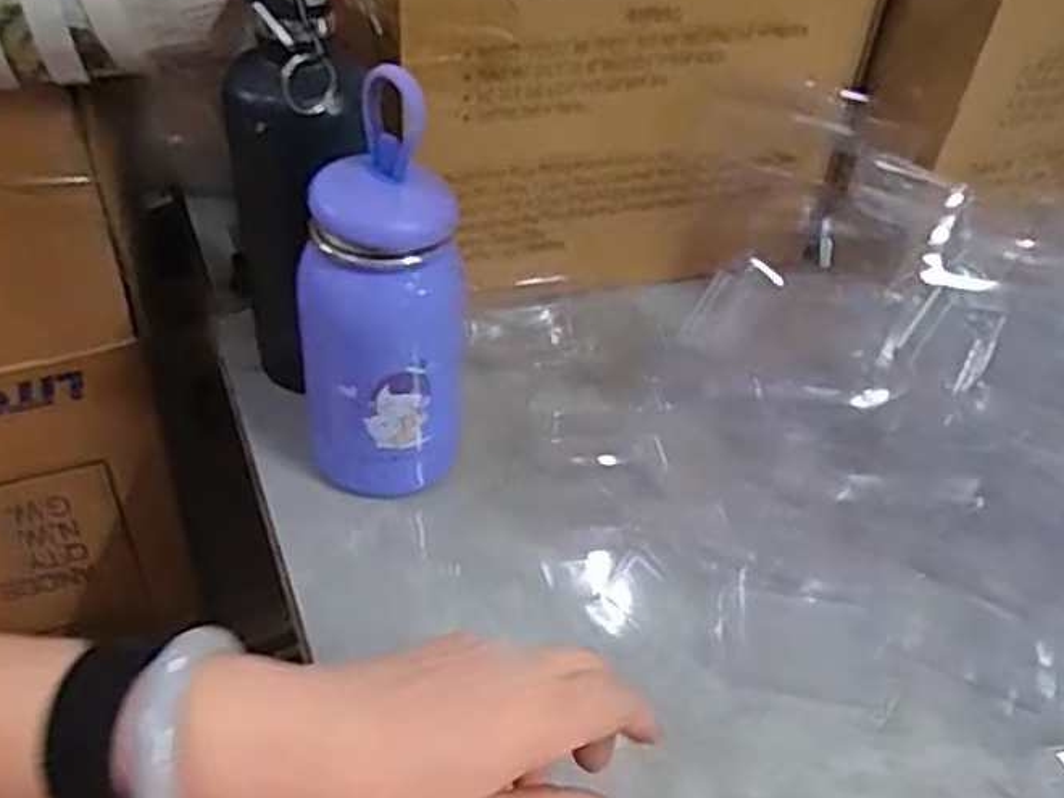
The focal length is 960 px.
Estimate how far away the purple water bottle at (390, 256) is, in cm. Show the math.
Opposite edges: (382, 65), (379, 498)
Physical span ≈ 19.3 cm
Span in pixels = sqrt((382 - 379)^2 + (498 - 65)^2) = 433 px
Depth = focal length * physical span / span in pixels = 960 * 19.3 / 433 = 42.8 cm
